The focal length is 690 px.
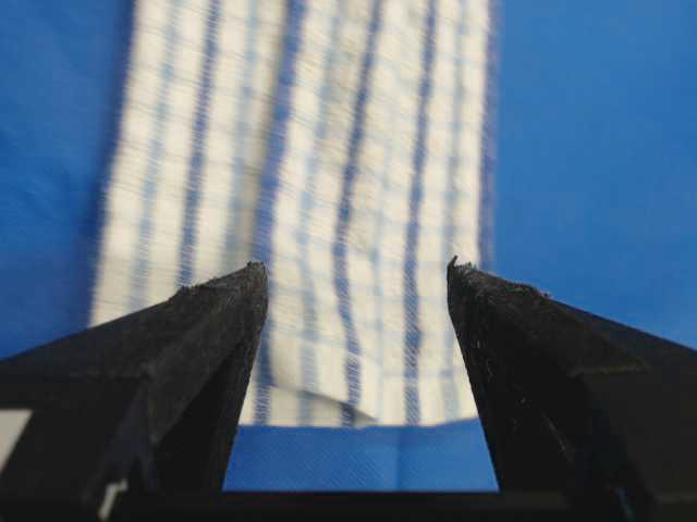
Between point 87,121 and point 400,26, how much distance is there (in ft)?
0.392

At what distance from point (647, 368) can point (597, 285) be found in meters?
0.191

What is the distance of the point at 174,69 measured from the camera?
9.30 inches

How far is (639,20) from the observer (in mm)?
296

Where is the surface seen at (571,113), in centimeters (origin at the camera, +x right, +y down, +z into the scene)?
(9.4, -5.7, 27.7)

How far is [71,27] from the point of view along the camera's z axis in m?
0.230

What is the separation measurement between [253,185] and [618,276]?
5.73 inches

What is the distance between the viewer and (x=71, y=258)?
0.708ft

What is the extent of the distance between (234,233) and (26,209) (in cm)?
6.5

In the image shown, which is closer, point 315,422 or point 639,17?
point 315,422

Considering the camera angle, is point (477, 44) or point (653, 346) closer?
point (653, 346)

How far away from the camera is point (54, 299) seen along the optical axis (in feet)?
0.697

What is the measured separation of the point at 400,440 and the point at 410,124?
11.4 centimetres

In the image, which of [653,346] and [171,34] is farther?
[171,34]

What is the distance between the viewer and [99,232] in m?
0.219

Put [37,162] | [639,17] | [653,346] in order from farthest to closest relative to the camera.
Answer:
[639,17], [37,162], [653,346]

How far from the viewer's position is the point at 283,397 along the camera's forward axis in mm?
218

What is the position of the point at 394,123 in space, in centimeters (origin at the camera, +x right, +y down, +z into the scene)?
(2.2, -4.9, 25.5)

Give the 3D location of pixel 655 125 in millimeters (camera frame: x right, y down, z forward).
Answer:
(133, -55, 287)

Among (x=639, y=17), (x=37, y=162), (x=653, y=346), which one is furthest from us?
(x=639, y=17)

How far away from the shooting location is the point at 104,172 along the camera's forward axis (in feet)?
0.732

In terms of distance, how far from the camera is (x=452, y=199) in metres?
0.256

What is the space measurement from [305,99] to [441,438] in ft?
0.421
